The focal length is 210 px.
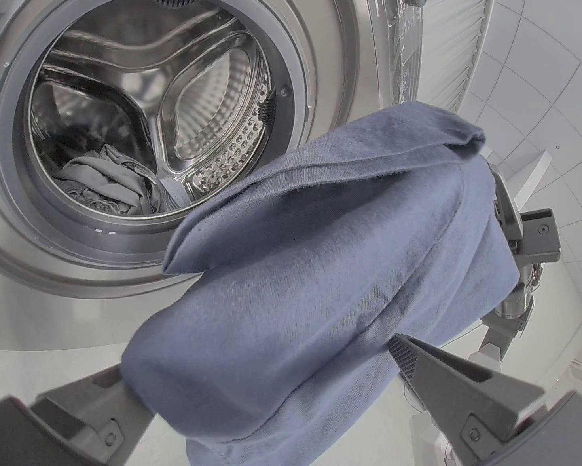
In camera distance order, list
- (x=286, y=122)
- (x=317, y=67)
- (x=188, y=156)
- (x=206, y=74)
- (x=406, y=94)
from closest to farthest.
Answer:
(x=317, y=67) < (x=286, y=122) < (x=406, y=94) < (x=206, y=74) < (x=188, y=156)

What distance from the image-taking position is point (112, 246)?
211 mm

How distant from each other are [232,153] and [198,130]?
0.105m

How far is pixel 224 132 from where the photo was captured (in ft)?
1.606

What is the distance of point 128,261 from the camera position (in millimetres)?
224

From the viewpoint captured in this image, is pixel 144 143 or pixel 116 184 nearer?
pixel 116 184

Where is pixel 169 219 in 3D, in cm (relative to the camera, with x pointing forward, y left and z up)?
(30.4, 19.7, 2.2)

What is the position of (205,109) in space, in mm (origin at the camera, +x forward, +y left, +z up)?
(420, 200, 291)

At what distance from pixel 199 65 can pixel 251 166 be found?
0.259m

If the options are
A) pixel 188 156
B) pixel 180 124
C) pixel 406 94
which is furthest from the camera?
pixel 188 156

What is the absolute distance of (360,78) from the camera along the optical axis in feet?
0.713

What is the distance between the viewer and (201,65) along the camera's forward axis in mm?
323

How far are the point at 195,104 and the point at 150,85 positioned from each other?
111 mm

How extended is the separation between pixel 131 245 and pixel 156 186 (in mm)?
159

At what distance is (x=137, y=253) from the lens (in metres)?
0.234

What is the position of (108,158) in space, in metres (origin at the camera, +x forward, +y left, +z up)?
(0.301, 0.351, 0.145)

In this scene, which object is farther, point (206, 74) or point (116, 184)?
point (206, 74)

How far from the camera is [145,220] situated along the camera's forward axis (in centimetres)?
28.2

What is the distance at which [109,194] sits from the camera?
10.06 inches

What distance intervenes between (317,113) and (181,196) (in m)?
0.363

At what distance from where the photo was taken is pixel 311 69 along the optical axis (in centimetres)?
18.8

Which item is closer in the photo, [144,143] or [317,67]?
[317,67]

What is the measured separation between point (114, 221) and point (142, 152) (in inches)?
9.46
